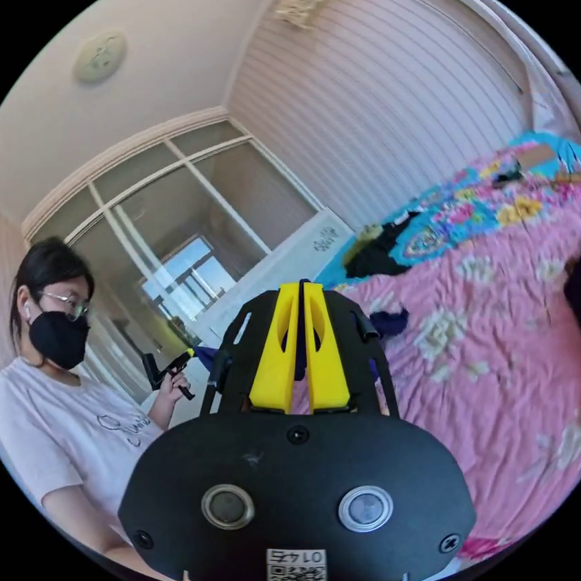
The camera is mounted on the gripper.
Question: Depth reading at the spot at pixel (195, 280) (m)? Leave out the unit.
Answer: 1.59

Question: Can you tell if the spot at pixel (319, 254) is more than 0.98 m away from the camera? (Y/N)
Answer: Y

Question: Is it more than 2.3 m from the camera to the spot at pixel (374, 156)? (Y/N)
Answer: N

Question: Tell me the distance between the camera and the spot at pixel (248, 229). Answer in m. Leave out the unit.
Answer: 1.81

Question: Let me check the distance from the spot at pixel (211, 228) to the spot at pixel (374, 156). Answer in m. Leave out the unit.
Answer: 1.74

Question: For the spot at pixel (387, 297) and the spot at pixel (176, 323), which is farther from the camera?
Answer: spot at pixel (176, 323)

